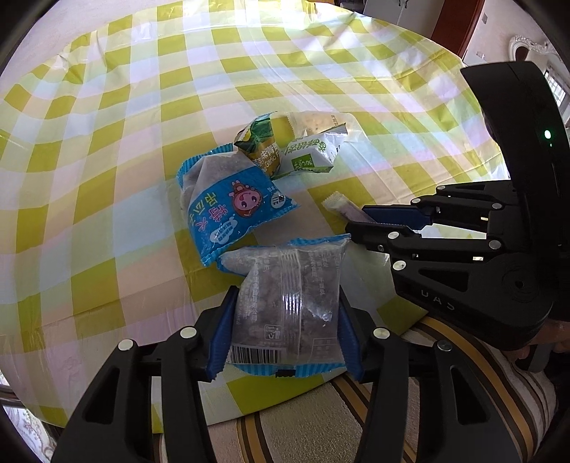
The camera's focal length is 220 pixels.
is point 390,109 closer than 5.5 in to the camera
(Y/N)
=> N
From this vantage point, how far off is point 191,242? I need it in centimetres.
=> 14.9
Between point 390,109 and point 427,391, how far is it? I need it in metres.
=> 0.387
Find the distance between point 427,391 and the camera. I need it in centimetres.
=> 4.9
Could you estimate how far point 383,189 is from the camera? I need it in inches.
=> 7.8
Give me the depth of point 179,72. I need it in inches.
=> 10.4
